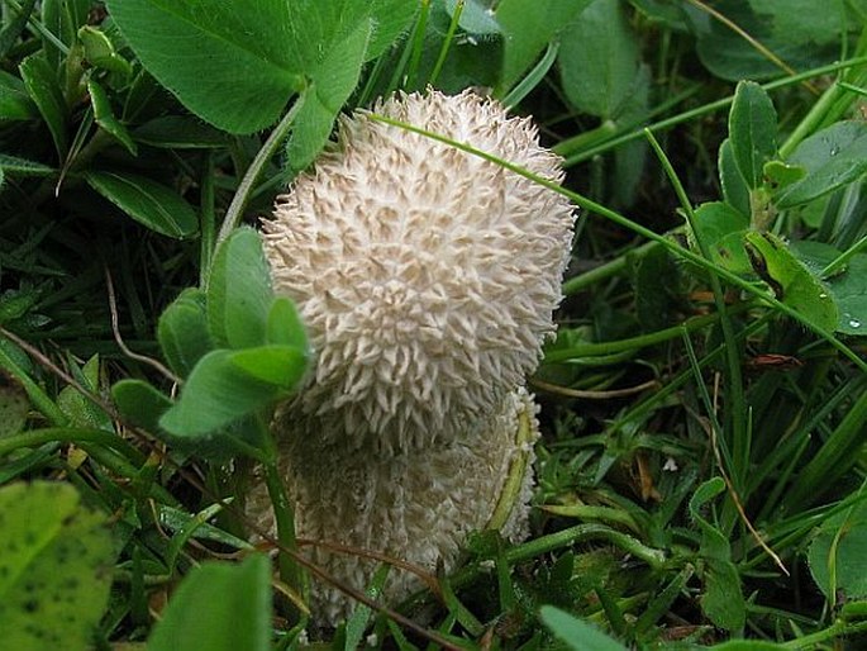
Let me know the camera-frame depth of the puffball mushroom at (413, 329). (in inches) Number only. 6.8
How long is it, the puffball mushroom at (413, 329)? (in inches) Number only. 2.2
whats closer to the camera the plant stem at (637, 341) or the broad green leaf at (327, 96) broad green leaf
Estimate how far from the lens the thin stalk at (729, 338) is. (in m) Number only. 0.212
